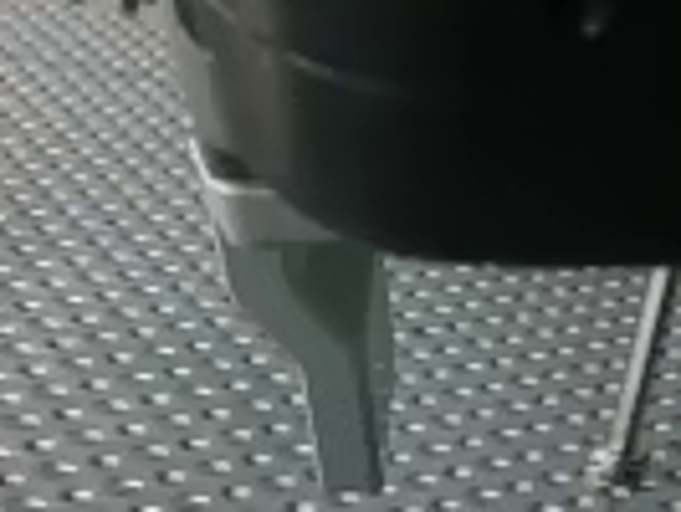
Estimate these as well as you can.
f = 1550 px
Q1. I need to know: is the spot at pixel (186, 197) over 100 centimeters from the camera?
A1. No

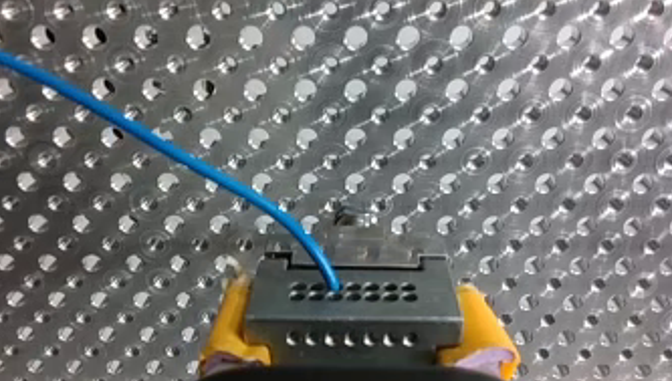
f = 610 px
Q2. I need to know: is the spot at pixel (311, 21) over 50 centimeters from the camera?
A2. No

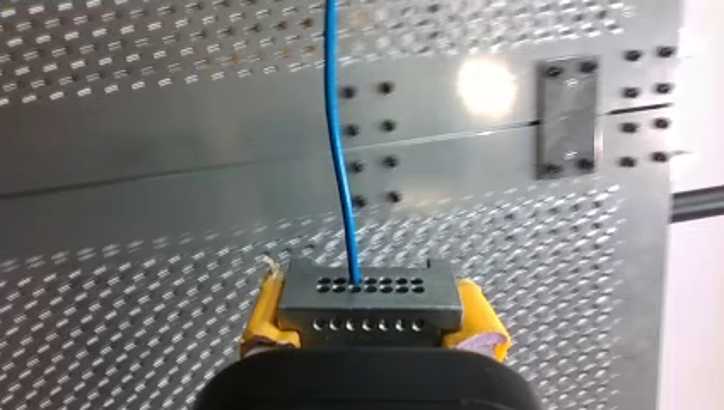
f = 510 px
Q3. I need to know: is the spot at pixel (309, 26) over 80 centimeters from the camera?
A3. No

